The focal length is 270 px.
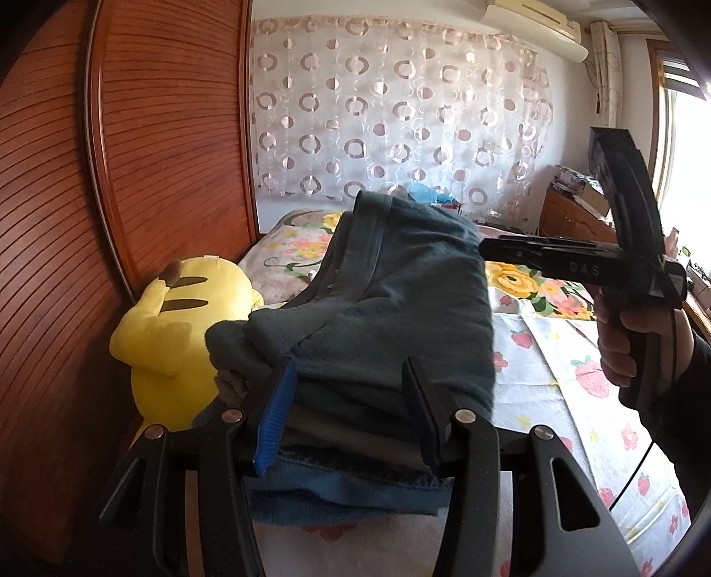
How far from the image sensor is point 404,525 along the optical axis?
0.15 meters

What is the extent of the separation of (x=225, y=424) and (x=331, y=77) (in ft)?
6.50

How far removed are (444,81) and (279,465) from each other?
2.05 metres

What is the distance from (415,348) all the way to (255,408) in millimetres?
87

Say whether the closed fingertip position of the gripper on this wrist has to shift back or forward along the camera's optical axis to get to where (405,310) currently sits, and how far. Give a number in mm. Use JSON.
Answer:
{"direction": "forward", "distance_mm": 33}

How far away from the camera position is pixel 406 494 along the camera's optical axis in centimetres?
11.1

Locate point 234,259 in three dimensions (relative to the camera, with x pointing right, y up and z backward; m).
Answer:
(-0.414, 0.145, -0.932)

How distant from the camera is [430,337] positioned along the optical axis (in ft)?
0.47

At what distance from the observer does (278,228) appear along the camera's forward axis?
1.08 metres

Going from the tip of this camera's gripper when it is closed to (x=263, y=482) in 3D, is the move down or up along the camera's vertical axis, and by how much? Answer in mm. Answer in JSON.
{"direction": "down", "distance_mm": 51}

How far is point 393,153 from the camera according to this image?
1.68 metres

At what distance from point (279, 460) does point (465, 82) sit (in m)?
2.09

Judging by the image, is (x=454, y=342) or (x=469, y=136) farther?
(x=469, y=136)

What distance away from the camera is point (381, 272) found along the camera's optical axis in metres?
0.20

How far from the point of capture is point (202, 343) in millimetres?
352

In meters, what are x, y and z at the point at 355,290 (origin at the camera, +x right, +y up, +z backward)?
(0.005, 0.006, -0.191)

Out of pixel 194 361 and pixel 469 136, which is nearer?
pixel 194 361

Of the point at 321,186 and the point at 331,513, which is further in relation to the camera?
the point at 321,186

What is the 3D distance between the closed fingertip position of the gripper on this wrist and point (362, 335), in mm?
22

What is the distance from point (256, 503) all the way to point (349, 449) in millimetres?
59

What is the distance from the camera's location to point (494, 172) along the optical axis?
1655mm

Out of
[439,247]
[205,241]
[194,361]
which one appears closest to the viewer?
[439,247]

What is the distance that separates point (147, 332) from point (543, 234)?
2452 millimetres

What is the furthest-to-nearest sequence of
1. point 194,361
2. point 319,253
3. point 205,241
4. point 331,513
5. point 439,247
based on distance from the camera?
point 319,253, point 205,241, point 194,361, point 439,247, point 331,513

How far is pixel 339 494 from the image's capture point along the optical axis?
0.357ft

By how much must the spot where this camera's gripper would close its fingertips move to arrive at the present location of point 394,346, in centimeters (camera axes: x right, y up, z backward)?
(2.4, 1.1, -0.8)

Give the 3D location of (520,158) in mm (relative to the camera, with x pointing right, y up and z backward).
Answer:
(1273, 1045, -1545)
